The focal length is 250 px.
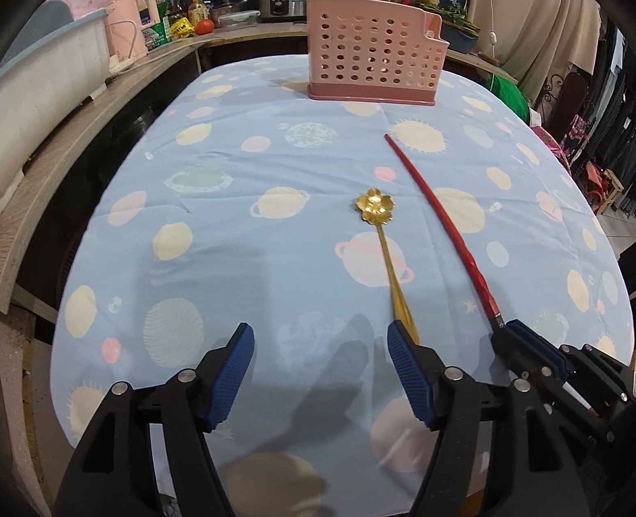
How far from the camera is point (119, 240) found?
0.168 metres

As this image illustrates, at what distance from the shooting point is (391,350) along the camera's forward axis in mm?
112

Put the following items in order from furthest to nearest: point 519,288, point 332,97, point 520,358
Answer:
point 332,97 → point 519,288 → point 520,358

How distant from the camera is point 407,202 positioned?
7.37 inches

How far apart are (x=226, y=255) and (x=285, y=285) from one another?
1.86 inches

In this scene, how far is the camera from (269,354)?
13.1cm

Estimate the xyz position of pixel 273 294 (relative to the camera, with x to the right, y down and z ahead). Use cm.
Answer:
(-2.7, 2.2, 14.8)

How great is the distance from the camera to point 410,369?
0.282ft

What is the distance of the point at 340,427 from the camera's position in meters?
0.110

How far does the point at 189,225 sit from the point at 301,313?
0.110 m

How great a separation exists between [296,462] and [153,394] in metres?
0.082

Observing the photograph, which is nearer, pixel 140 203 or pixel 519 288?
pixel 519 288

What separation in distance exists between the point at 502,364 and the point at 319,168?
0.207 meters

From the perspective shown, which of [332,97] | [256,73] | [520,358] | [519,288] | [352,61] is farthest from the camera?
[256,73]

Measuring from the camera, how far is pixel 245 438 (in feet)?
0.346

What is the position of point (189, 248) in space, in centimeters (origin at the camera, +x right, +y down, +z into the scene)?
(-9.2, -0.7, 16.4)

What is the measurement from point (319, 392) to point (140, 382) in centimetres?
11.3

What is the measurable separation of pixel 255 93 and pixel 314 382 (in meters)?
0.357

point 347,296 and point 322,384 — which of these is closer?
point 322,384

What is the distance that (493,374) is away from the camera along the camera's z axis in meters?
0.119

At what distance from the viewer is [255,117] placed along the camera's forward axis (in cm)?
25.5

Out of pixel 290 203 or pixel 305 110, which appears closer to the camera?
pixel 290 203

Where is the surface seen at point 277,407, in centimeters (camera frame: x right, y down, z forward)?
(-2.1, 7.9, 11.6)
